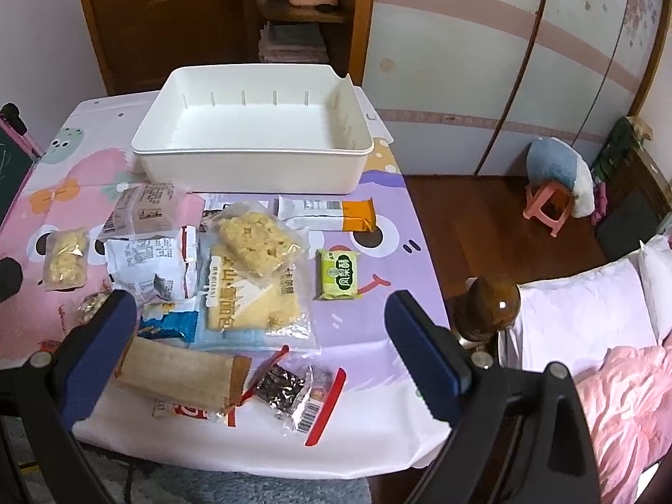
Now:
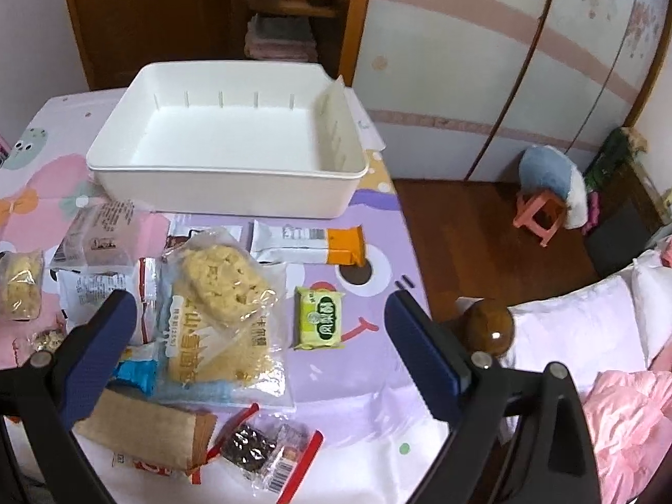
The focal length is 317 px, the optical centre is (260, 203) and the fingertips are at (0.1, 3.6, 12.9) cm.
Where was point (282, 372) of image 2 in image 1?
[308, 317]
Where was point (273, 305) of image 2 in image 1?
[298, 260]
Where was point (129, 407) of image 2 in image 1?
[171, 355]
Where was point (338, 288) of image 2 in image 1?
[353, 250]
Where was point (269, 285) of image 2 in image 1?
[295, 241]
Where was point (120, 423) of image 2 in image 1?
[162, 371]
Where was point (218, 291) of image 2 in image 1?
[252, 247]
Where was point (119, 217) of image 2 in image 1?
[162, 193]
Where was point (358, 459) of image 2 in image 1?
[379, 402]
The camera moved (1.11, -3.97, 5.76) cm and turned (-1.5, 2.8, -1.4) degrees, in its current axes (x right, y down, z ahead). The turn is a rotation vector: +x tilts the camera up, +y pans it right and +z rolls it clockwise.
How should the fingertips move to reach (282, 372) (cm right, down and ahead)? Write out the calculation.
Same point in image 1: (308, 317)
Lens distortion: too large to triangulate
Estimated depth ≈ 24.9 cm
Right of the camera ≈ 1.9 cm
Down from the camera ≈ 14.8 cm
From the fingertips = (right, down, depth) - fingertips = (1.9, 14.8, 24.9) - (0.1, 3.6, 12.9) = (1.8, 11.2, 12.0) cm
Between the fingers? no
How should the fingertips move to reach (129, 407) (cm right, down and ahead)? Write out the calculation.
Same point in image 1: (171, 355)
Lens distortion: too large to triangulate
Estimated depth ≈ 21.3 cm
Right of the camera ≈ -11.3 cm
Down from the camera ≈ 17.6 cm
From the fingertips = (right, down, depth) - fingertips = (-11.3, 17.6, 21.3) - (0.1, 3.6, 12.9) = (-11.4, 14.0, 8.4) cm
Between the fingers? no
